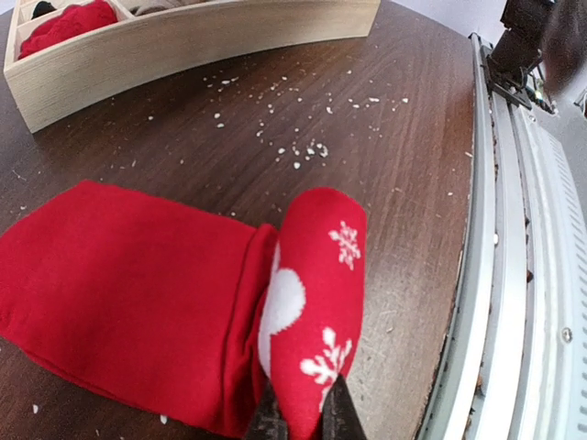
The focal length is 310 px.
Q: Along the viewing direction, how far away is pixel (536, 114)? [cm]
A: 30.6 cm
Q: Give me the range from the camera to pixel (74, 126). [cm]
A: 15.1 cm
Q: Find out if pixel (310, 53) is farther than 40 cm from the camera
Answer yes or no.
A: No
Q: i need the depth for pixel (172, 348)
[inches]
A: 3.8 in
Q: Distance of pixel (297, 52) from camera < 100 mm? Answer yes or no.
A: No
